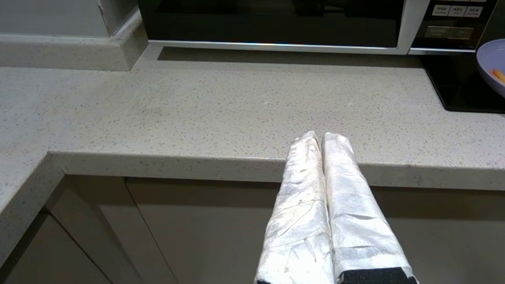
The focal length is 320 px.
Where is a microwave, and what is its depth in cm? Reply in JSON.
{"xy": [357, 17], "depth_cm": 43.2}
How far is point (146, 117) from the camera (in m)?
0.383
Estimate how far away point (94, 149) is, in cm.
35.1
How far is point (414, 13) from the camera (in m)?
0.422
